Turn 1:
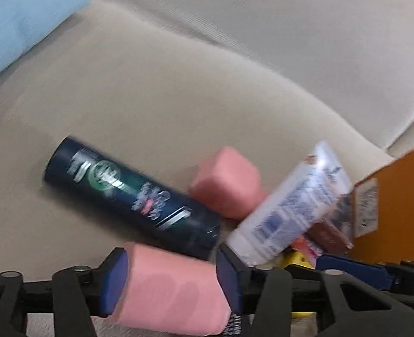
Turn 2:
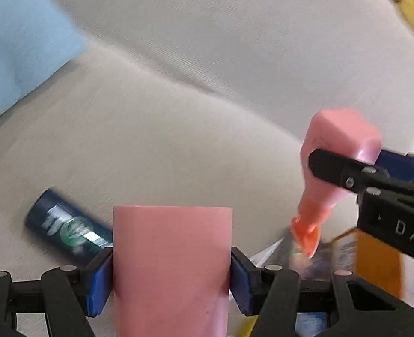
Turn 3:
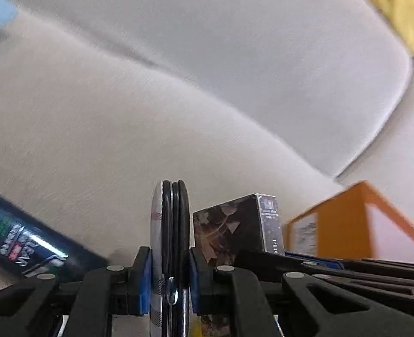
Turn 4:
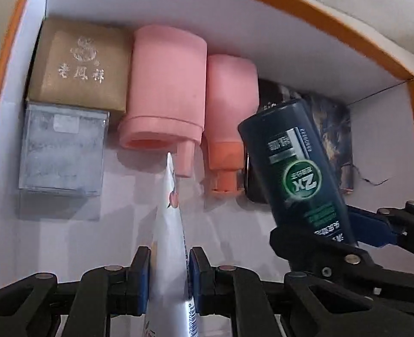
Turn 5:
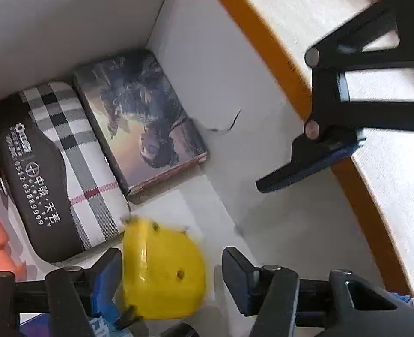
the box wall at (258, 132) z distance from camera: 19 cm
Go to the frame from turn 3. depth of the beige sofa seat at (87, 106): 29 cm
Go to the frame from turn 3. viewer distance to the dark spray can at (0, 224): 16 cm
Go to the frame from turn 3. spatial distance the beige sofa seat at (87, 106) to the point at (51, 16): 13 cm
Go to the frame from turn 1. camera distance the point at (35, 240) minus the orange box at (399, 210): -10 cm
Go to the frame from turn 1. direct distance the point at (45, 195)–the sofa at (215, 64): 24 cm
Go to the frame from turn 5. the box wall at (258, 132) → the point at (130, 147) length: 8 cm
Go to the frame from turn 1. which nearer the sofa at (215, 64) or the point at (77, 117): The point at (77, 117)
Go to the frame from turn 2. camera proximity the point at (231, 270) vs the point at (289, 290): The point at (289, 290)
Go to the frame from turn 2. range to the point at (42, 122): 24 cm
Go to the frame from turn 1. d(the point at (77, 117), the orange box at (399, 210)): 31 cm
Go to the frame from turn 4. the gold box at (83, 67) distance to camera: 16 cm
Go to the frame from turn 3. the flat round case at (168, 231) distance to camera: 13 cm
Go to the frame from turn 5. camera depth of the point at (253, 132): 19 cm
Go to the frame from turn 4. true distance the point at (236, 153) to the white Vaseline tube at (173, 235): 10 cm
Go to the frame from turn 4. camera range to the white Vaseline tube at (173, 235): 13 cm
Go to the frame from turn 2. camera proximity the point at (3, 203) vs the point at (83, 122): The point at (3, 203)
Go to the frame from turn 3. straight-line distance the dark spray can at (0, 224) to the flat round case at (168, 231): 12 cm
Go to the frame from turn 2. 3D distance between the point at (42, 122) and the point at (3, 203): 8 cm
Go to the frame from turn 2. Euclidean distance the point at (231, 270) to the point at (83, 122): 20 cm
